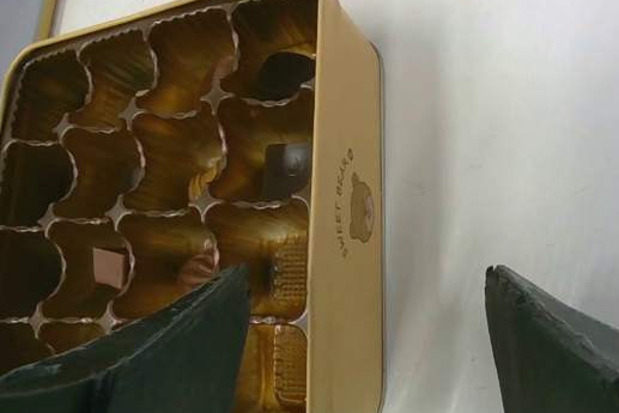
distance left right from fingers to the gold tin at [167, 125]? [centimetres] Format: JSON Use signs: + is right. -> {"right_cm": -9.0}
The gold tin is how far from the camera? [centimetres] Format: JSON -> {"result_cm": 23.3}
